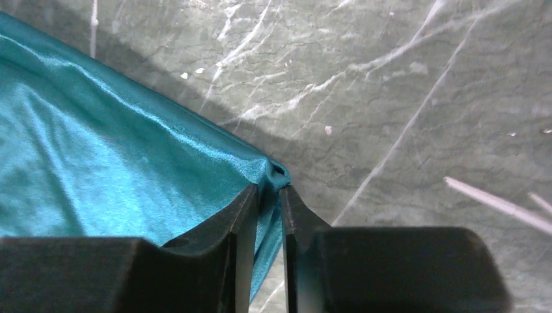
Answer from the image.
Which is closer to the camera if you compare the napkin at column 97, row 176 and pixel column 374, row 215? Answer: pixel column 374, row 215
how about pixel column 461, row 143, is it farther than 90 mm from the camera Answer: Yes
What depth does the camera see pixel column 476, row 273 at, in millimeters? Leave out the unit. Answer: 31
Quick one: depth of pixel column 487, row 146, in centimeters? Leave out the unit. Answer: 14.0
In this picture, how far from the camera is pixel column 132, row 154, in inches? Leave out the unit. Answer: 7.4
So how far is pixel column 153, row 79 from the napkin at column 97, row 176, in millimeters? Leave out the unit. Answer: 83
